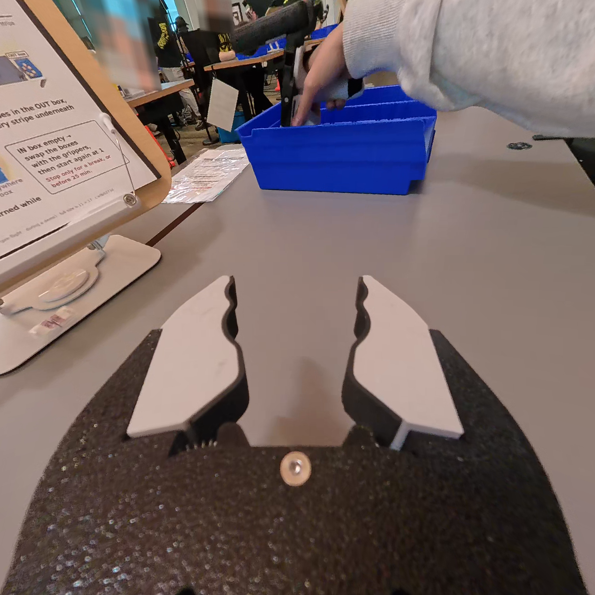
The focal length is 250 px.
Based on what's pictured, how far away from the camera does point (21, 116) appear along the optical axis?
0.226 m

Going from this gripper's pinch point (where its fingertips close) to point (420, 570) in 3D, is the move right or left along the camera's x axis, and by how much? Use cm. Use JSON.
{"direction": "right", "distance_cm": 1.9}

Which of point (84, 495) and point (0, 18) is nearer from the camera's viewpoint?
point (84, 495)

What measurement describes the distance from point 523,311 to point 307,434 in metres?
0.216

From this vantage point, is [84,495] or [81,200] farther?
[81,200]

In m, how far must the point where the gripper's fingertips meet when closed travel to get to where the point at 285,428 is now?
0.118

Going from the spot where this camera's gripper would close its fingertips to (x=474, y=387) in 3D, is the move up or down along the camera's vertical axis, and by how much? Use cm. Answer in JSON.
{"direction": "down", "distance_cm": 3.6}

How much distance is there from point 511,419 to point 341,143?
0.387 metres

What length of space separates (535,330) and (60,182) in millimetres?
450

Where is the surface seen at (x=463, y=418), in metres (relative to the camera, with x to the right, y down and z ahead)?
(0.041, 0.030, 0.062)

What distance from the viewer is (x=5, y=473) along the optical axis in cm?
19.6

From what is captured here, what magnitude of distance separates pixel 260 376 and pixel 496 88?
36.8cm

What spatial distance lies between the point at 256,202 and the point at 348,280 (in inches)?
10.20

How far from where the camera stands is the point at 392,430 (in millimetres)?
64

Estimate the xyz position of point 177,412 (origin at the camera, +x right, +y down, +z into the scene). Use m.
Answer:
(-0.030, 0.029, 0.063)

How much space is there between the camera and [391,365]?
0.075m

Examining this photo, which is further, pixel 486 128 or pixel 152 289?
pixel 486 128

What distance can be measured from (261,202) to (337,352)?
325 mm

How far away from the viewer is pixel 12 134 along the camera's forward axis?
222 mm

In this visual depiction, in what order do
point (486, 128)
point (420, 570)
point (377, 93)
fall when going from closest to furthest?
point (420, 570) < point (377, 93) < point (486, 128)

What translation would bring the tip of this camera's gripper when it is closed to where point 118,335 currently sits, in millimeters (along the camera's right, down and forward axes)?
(-199, 53, 135)

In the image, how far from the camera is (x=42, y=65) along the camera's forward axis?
236 mm

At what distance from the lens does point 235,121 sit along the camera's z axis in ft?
10.162

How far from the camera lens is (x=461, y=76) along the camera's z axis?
26.8 cm

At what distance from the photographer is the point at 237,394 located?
0.070m

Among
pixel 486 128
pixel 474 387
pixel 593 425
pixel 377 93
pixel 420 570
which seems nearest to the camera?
pixel 420 570

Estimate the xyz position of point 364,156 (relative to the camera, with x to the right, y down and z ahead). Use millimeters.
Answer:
(96, -203, 358)
